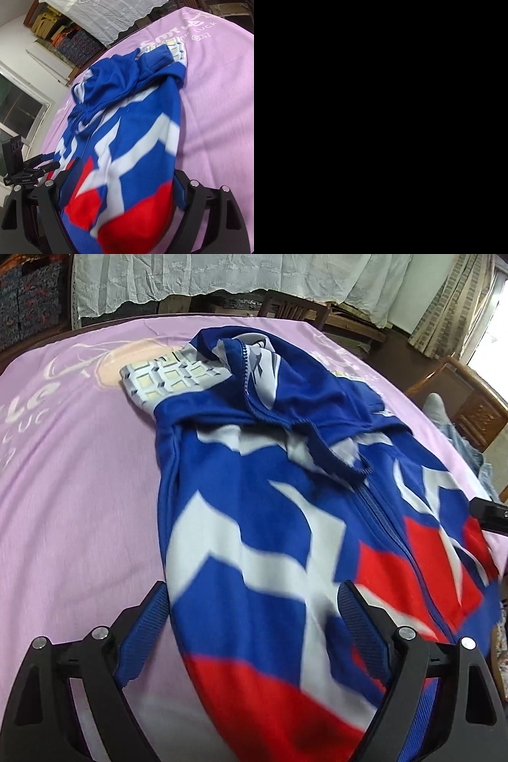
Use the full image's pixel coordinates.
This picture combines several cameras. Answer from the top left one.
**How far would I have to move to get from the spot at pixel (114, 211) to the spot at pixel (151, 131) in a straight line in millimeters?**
97 mm

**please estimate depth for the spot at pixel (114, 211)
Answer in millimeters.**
101 mm

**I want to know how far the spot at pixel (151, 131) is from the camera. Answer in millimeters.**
136 mm

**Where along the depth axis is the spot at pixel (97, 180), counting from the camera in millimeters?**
137 mm

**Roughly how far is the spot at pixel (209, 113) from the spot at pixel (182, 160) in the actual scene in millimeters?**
60 mm

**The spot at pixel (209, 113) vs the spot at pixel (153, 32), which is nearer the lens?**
the spot at pixel (209, 113)

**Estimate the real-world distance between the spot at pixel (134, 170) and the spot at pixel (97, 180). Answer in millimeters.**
51 mm

